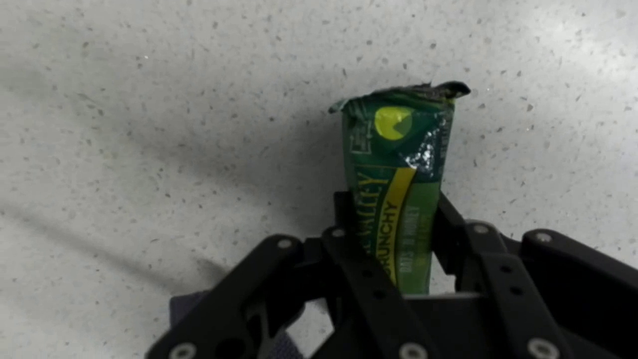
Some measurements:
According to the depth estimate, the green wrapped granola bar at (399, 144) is 0.13 metres from the camera.
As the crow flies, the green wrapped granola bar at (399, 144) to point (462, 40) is 0.06 metres.
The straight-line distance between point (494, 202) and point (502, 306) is 0.10 metres.
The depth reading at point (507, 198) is 0.17 metres.
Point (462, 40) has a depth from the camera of 0.15 metres.
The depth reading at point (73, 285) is 0.20 metres.
